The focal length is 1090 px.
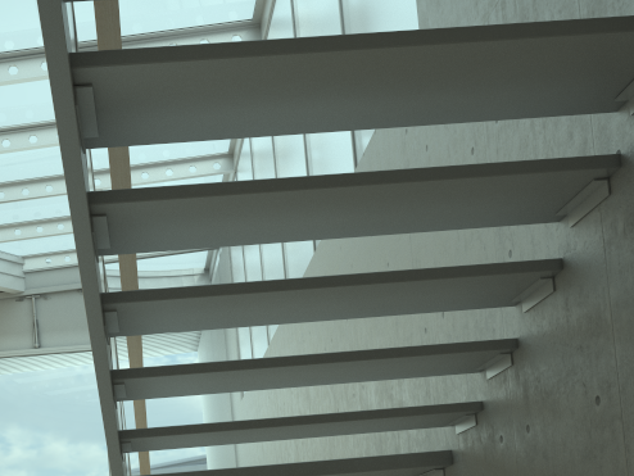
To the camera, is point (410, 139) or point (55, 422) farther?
point (55, 422)

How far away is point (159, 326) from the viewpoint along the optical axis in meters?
3.90

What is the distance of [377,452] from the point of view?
21.6 feet

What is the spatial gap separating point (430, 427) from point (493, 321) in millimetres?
784

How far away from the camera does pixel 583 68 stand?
3.09 meters

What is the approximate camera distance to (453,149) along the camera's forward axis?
497 cm

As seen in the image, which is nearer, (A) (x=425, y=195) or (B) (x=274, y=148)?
(A) (x=425, y=195)

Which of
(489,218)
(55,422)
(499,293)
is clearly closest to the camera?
(489,218)

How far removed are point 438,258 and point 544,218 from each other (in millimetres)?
1489

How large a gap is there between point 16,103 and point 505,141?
27.2ft

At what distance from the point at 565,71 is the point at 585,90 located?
164 mm

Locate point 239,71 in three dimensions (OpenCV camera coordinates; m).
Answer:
(-0.19, -0.39, 2.83)

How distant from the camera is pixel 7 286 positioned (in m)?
16.4

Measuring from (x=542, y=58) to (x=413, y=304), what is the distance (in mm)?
1234

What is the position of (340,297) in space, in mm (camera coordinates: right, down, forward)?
(80, 201, 3783)

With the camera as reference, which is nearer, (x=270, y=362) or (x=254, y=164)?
(x=270, y=362)

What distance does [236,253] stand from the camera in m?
14.8

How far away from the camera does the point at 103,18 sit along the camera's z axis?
3.74 m

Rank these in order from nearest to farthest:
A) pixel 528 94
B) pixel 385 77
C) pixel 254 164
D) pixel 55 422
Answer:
pixel 385 77 → pixel 528 94 → pixel 254 164 → pixel 55 422

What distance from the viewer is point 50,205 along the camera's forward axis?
1492 centimetres

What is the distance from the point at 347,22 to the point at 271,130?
13.7 ft

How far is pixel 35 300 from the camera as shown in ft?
55.4

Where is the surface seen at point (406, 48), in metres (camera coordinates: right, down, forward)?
(0.20, -0.43, 2.84)
